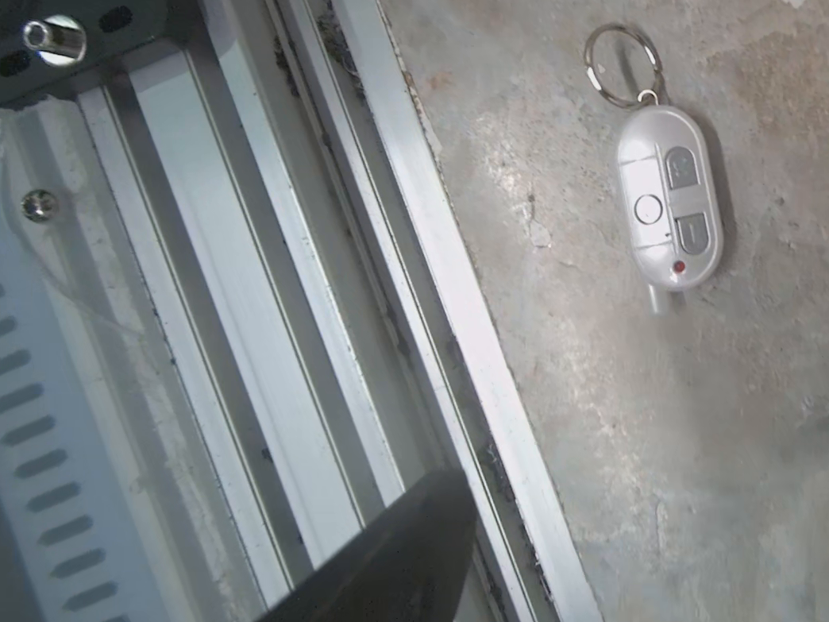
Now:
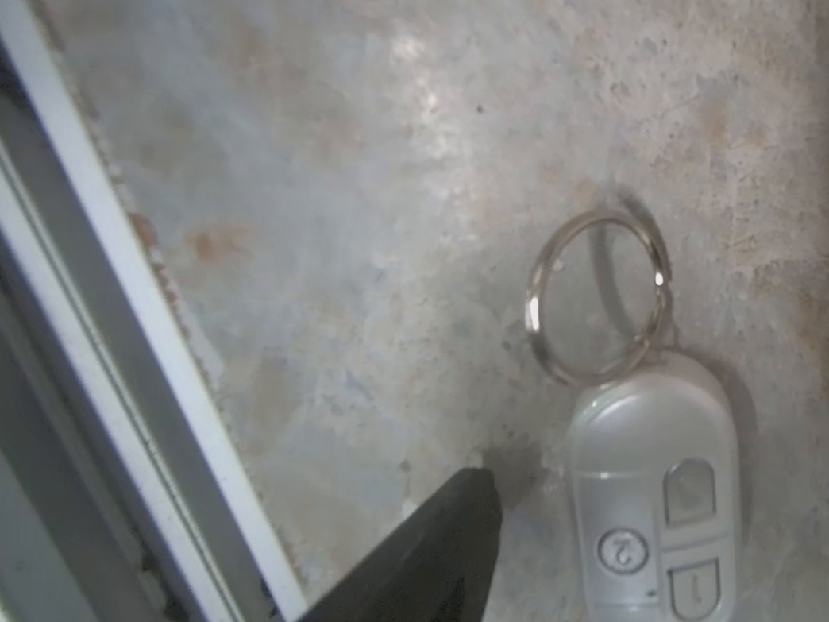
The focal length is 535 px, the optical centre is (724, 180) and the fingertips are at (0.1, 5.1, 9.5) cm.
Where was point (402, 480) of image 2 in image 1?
[530, 207]
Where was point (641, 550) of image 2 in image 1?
[658, 207]
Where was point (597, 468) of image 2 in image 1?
[627, 157]
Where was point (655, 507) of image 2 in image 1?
[661, 177]
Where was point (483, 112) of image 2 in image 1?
out of view
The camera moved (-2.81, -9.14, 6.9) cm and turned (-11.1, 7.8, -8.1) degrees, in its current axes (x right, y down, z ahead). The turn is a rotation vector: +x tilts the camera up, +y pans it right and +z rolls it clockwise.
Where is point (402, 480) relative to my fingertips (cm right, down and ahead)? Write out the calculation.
Match in image 1: (530, 207)
Lens distortion: small
Corrected for the turn = (530, 207) rotated by (11.1, -7.8, 8.1) degrees = (445, 66)
Shift in y = 66 − 480 = -414 px
Pixels from centre = 66 − 180 = -114 px
Depth = (focal length × move down − pixels from centre × move ahead) / shift = (535 × (-9.14) − (-114) × 6.9) / (-414) = (-4889.9 − (-786.6)) / (-414) = -4103.3 / (-414) = 9.9 cm
Right of the camera ≈ -6.0 cm
Down from the camera ≈ 5.2 cm
Offset = (right, down, depth) − fingertips = (-6.0, 5.2, 9.9) − (0.1, 5.1, 9.5) = (-6.1, 0.1, 0.4) cm
If I closed now, would that point be between the fingertips? no
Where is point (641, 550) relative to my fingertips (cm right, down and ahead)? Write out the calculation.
Match in image 1: (658, 207)
Lens distortion: small
Corrected for the turn = (658, 207) rotated by (11.1, -7.8, 8.1) degrees = (585, 87)
Shift in y = 87 − 550 = -463 px
Pixels from centre = 87 − 180 = -93 px
Depth = (focal length × move down − pixels from centre × move ahead) / shift = (535 × (-9.14) − (-93) × 6.9) / (-463) = (-4889.9 − (-641.7)) / (-463) = -4248.2 / (-463) = 9.2 cm
Right of the camera ≈ -1.4 cm
Down from the camera ≈ 5.9 cm
Offset = (right, down, depth) − fingertips = (-1.4, 5.9, 9.2) − (0.1, 5.1, 9.5) = (-1.5, 0.8, -0.3) cm
If I closed now, would that point be between the fingertips? yes
